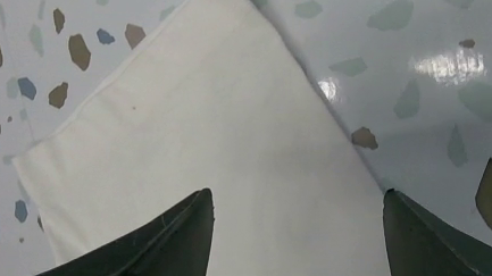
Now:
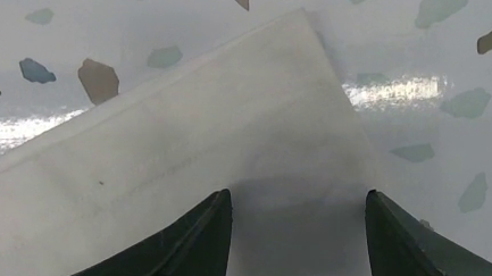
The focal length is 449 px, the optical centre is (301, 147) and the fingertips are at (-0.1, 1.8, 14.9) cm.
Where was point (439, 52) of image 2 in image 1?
out of view
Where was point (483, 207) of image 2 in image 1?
[419, 113]
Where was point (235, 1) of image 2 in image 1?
out of view
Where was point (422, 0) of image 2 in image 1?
out of view
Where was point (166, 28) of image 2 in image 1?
out of view
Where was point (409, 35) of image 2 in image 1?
out of view
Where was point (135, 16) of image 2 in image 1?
out of view
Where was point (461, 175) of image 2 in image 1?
[394, 84]
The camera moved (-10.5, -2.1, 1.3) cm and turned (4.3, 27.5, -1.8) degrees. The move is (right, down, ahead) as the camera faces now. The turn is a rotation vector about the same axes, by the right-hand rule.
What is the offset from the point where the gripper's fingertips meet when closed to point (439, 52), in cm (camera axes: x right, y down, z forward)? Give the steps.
Same point in image 1: out of view, so can't triangulate
Depth ~ 15.2 cm
Right of the camera = (x - centre x) * depth / focal length = (439 - 301) * 15.2 / 449 = 4.7 cm
Down from the camera = (y - centre y) * depth / focal length = (52 - 147) * 15.2 / 449 = -3.2 cm
From the fingertips = (right, down, depth) - fingertips = (4.7, -3.2, 15.2) - (-0.1, 1.8, 14.9) = (4.8, -5.0, 0.3) cm
Is that point where the fingertips would close? no
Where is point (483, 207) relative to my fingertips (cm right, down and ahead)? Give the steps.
Same point in image 1: (419, 113)
Lens distortion: small
With the camera's turn undone = (419, 113) rotated by (-4.3, -27.5, 1.8) degrees = (200, 148)
Parallax in x = 200 - 483 = -283 px
Pixels from centre = 200 - 301 = -101 px
Depth = (focal length * move right - pixels from centre * move ahead) / parallax = (449 * (-10.5) - (-101) * 1.3) / (-283) = (-4714.5 - (-131.3)) / (-283) = -4583.2 / (-283) = 16.2 cm
Right of the camera = (x - centre x) * depth / focal length = (483 - 301) * 16.2 / 449 = 6.6 cm
Down from the camera = (y - centre y) * depth / focal length = (207 - 147) * 16.2 / 449 = 2.2 cm
From the fingertips = (right, down, depth) - fingertips = (6.6, 2.2, 16.2) - (-0.1, 1.8, 14.9) = (6.7, 0.4, 1.3) cm
Is that point where the fingertips would close? no
